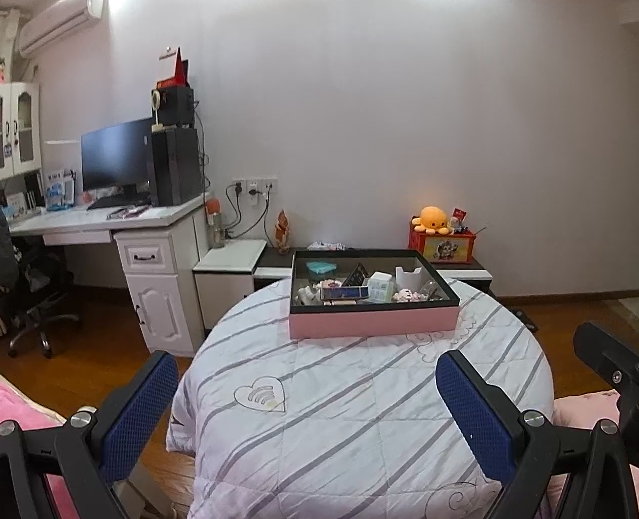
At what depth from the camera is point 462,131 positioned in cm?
150.0

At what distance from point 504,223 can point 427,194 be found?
569 mm

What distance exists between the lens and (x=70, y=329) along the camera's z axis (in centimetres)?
151.7

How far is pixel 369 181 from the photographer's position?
1.632 m

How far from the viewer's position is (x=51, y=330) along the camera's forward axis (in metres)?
1.462

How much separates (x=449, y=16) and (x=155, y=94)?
1.636 m

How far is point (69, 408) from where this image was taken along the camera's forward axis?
3.176 ft

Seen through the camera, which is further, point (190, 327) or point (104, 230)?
point (190, 327)

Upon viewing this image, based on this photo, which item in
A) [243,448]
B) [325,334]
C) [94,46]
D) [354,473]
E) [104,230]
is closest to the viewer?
[354,473]

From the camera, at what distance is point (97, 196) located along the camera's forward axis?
1.616m

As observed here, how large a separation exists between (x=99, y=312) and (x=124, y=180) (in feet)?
3.101

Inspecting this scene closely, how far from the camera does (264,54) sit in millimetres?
1372

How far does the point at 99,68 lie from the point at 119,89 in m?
0.272

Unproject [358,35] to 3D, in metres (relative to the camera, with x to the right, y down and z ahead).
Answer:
(0.221, -1.184, 1.329)

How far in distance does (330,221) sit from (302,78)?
801mm

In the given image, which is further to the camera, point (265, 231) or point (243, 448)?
point (265, 231)

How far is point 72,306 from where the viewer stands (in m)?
1.764

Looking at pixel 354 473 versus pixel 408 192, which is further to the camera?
pixel 408 192

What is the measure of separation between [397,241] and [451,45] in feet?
3.948

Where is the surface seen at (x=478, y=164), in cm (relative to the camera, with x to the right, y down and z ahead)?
(91.5, -54.5, 156.4)

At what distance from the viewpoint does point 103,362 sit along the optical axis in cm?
130.7

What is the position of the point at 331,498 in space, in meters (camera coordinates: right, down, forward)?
(0.014, 0.231, 0.237)

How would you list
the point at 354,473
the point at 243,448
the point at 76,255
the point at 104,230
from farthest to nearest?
the point at 76,255 → the point at 104,230 → the point at 243,448 → the point at 354,473
